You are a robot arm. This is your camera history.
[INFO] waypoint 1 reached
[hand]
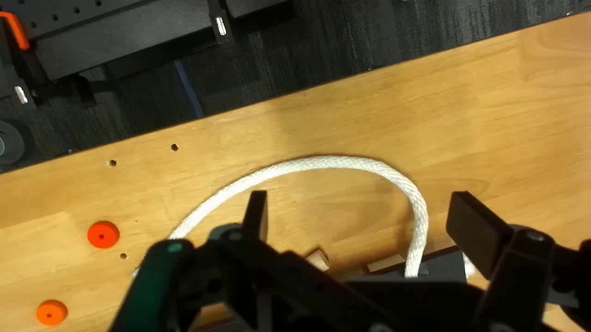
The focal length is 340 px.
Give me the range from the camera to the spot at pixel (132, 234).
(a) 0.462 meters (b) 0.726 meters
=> a
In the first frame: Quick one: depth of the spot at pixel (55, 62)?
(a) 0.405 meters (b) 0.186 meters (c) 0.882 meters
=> a
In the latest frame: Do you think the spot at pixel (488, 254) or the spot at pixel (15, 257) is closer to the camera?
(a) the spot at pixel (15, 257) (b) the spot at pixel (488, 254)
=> b
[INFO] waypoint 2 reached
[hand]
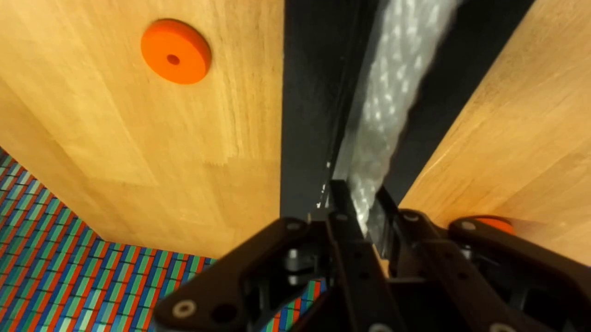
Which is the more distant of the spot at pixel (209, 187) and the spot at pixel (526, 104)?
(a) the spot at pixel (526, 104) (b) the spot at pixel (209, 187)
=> b
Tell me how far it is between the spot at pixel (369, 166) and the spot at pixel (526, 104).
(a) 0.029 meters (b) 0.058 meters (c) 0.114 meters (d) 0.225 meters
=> c
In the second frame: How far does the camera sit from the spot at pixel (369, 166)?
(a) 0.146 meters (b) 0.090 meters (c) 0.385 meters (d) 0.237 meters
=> a
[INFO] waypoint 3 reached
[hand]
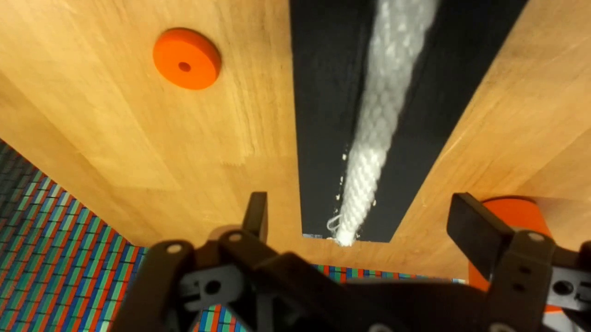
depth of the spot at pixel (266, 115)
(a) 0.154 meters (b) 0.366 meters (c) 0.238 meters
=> c
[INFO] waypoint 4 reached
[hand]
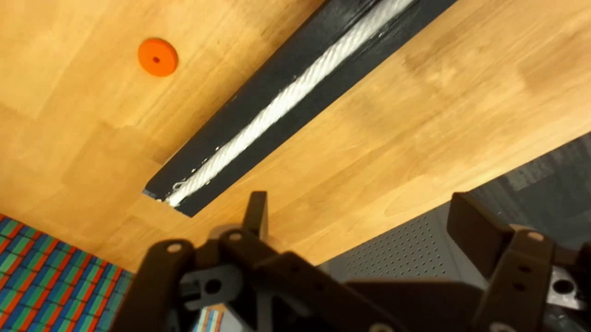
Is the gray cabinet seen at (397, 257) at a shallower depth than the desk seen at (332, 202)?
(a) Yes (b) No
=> b
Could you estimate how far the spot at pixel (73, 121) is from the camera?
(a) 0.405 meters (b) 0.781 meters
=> a
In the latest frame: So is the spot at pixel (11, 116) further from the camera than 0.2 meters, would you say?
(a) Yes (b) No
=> a
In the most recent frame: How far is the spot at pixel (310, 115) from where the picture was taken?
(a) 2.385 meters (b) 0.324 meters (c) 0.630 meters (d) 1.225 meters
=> b
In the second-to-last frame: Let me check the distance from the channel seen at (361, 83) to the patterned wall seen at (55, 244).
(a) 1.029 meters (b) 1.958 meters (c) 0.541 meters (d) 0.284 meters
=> a
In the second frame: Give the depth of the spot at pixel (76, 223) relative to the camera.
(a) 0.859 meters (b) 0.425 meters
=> a
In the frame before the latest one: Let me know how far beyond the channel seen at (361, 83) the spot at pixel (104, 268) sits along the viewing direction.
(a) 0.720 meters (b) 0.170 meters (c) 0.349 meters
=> a
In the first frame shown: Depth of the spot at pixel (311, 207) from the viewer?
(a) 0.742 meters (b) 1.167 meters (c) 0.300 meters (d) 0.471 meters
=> d
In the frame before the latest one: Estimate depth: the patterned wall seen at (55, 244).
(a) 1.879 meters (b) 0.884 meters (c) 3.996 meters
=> b
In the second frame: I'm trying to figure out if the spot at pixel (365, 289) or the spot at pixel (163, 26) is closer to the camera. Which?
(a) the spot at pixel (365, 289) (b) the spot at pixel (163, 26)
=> a
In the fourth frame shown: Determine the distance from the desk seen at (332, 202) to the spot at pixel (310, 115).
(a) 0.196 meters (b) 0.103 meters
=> a
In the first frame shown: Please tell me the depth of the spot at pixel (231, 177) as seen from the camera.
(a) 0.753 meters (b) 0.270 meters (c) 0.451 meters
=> c
